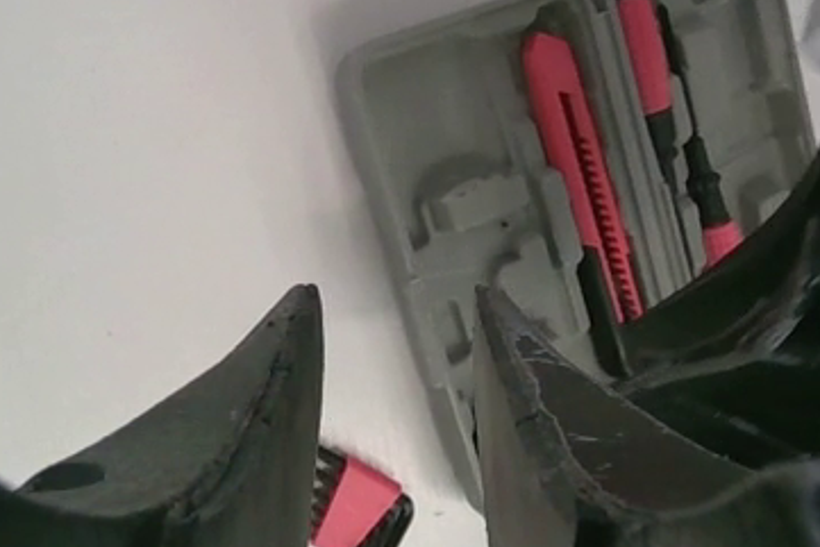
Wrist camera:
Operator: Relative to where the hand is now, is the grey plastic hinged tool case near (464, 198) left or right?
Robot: Right.
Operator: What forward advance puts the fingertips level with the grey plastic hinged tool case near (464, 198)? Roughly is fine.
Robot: 5 in.
